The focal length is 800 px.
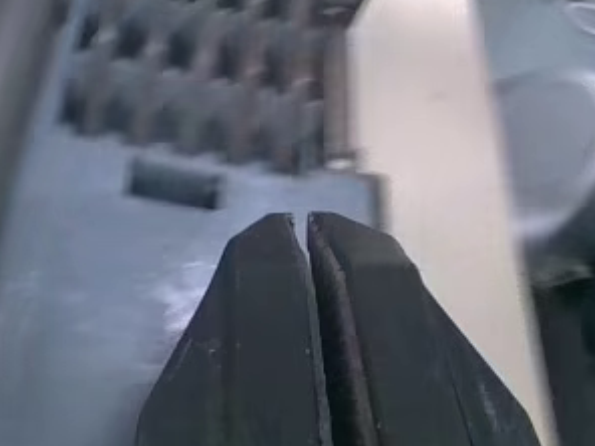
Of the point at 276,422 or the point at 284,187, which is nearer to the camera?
the point at 276,422

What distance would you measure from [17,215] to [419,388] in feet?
0.210

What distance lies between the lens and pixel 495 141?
16.6 centimetres

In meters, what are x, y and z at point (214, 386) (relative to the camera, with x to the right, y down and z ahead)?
(-0.007, 0.014, 0.066)

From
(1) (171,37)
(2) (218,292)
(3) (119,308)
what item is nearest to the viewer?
(2) (218,292)

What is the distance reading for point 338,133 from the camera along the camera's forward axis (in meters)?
0.136

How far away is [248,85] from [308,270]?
5.9 centimetres

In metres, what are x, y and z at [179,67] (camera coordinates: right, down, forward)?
(-0.020, -0.027, 0.133)

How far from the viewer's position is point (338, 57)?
0.147 m

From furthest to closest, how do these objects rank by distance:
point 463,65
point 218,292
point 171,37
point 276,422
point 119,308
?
point 463,65, point 171,37, point 119,308, point 218,292, point 276,422

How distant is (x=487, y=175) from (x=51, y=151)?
0.088m

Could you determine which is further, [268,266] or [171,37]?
[171,37]

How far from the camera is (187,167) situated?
0.395ft

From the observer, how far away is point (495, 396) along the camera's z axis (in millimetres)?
69

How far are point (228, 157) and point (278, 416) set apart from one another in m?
0.067

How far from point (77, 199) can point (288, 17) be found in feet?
0.190

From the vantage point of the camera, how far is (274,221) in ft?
0.313

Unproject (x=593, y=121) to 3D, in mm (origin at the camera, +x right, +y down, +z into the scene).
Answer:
(112, -39, 309)

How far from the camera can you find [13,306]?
0.099 m

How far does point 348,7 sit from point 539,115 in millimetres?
202

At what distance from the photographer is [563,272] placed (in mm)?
320

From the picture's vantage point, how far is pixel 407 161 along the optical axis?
15.5cm
